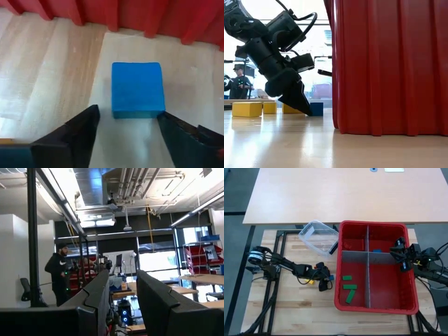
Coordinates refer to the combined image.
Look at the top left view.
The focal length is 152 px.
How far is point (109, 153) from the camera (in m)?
0.102
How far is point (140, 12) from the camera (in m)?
0.112
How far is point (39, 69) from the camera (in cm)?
12.5
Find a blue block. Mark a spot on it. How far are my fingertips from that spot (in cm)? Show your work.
Where the fingertips would meet: at (126, 111), depth ~ 11.0 cm
Blue block: at (137, 88), depth ~ 9.2 cm
Ahead = object depth - fingertip depth = 9.2 - 11.0 = -1.8 cm
Right of the fingertips ~ 0.5 cm
Down from the fingertips ~ -1.7 cm
Distance = sqrt(ahead**2 + right**2 + down**2) = sqrt((-1.8)**2 + 0.5**2 + (-1.7)**2) = 2.5 cm
